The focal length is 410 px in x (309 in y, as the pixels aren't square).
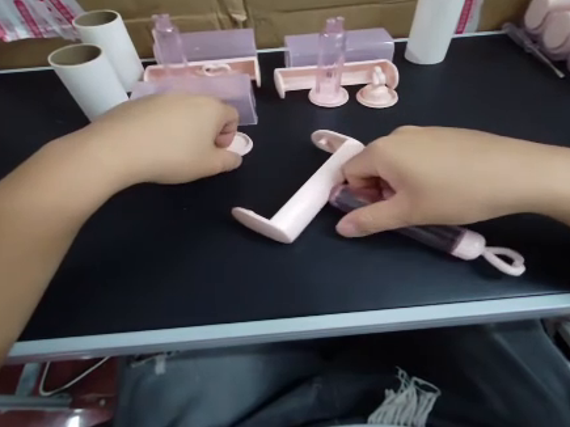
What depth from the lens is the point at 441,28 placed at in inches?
14.71

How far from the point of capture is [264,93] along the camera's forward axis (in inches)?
15.58

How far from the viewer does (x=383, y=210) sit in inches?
10.40

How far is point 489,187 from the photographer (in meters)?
0.218

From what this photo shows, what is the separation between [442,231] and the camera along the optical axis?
29.2cm

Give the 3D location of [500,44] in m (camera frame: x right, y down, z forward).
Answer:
(0.247, -0.254, 0.434)

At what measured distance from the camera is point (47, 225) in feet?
0.731

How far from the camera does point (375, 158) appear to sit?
10.11 inches

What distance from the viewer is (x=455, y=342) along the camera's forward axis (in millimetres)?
489

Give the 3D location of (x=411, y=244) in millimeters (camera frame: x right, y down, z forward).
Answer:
(84, 24, 292)

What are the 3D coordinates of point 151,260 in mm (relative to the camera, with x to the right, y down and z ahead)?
(-103, 45, 336)

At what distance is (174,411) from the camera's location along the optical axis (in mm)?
459
